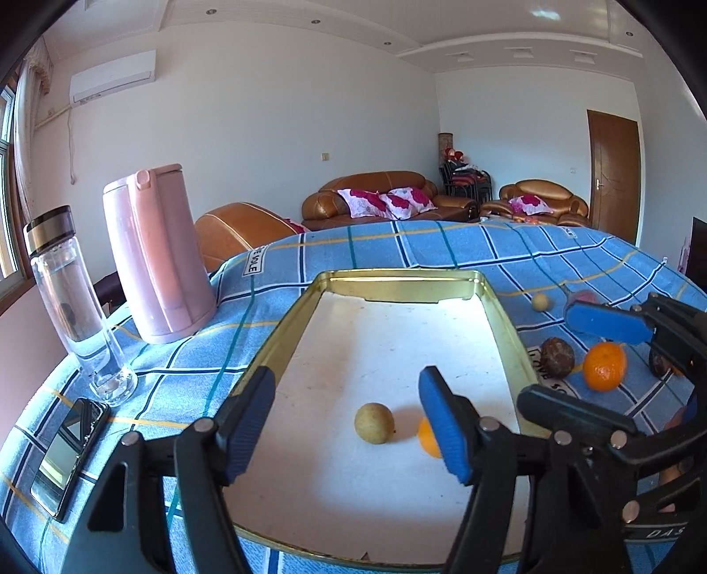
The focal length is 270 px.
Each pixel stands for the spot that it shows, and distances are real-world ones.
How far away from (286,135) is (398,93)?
1.98m

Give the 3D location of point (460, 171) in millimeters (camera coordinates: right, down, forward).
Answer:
(1684, -1916, 3375)

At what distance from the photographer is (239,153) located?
203.4 cm

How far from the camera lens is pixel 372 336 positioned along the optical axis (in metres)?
0.27

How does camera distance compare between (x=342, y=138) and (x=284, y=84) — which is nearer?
(x=284, y=84)

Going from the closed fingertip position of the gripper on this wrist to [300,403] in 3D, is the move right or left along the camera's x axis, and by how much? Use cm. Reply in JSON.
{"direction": "left", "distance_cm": 3.5}

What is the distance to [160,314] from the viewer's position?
0.935ft

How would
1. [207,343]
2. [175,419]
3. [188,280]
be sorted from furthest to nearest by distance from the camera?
[188,280]
[207,343]
[175,419]

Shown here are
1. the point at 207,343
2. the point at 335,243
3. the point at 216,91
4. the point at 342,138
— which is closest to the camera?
the point at 207,343

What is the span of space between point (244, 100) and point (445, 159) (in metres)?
3.06

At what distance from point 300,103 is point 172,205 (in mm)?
2745

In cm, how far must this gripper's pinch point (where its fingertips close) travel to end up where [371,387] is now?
8.9

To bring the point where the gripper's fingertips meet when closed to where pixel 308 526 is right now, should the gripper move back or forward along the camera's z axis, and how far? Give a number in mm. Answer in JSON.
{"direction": "back", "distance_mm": 20}

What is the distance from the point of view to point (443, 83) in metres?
3.21

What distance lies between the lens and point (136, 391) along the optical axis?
22.0 cm

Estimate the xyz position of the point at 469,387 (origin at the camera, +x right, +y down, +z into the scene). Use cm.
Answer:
(10.0, 6.8, 19.4)

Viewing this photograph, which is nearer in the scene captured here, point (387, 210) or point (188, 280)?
point (188, 280)

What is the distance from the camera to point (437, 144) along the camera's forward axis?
3766mm

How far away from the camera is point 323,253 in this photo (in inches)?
15.92

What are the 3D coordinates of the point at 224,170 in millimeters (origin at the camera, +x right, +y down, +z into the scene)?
(-1065, -1162, 2005)

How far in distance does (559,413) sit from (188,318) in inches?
14.71

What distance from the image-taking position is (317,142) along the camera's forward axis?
8.179 ft

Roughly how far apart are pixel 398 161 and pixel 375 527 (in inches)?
151.98

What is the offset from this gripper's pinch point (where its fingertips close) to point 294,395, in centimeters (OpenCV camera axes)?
(-4.1, 4.0, 7.6)

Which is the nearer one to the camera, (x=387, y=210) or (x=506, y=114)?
(x=387, y=210)

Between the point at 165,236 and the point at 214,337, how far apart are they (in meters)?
0.13

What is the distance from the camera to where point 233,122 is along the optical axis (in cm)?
188.2
